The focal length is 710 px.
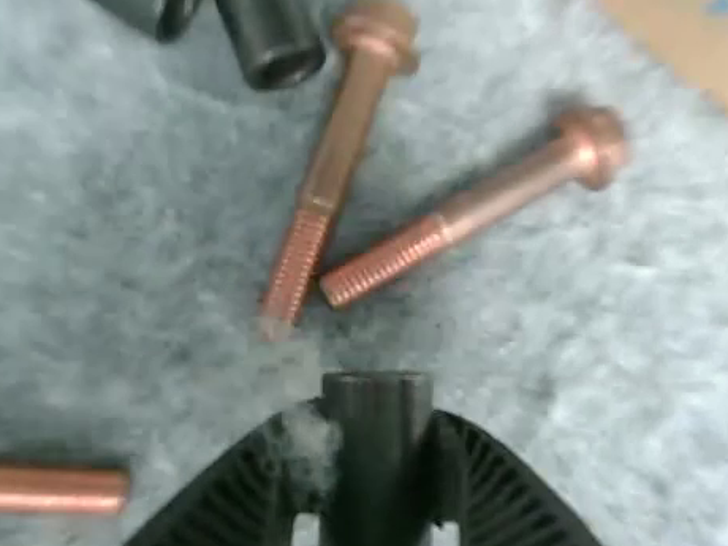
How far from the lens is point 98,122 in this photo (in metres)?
0.15

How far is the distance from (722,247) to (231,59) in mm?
121

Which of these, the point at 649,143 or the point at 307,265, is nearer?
the point at 307,265

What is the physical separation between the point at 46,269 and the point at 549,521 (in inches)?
4.23

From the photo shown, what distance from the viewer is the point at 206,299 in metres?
0.15

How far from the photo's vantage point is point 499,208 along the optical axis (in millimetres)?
151

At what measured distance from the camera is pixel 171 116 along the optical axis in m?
0.15

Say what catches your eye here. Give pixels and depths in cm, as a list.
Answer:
- black sleeve (372,496): 10.9 cm

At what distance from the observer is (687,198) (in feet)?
0.55

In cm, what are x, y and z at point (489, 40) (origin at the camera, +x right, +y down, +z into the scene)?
(2.9, -5.4, 16.6)

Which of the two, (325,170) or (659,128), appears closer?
(325,170)

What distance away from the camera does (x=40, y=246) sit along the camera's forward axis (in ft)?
0.48

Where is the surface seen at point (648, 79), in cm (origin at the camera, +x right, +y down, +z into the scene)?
(6.9, -4.7, 17.1)

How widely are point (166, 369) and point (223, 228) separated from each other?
3.1 centimetres

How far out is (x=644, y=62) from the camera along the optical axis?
17.1 centimetres

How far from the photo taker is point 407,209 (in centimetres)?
15.8

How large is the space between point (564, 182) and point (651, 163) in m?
0.03
